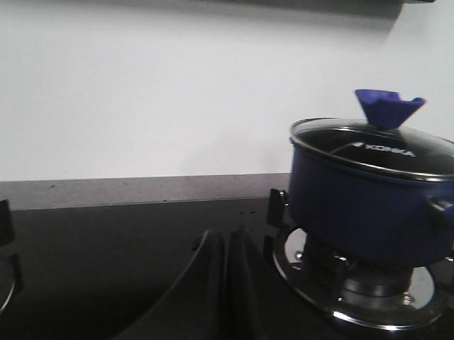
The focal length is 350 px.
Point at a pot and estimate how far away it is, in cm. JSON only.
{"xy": [371, 188], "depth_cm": 27.0}
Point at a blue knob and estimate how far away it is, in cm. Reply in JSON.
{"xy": [385, 110], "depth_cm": 30.5}
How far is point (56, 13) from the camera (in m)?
0.452
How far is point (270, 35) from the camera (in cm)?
53.4
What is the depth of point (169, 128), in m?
0.548
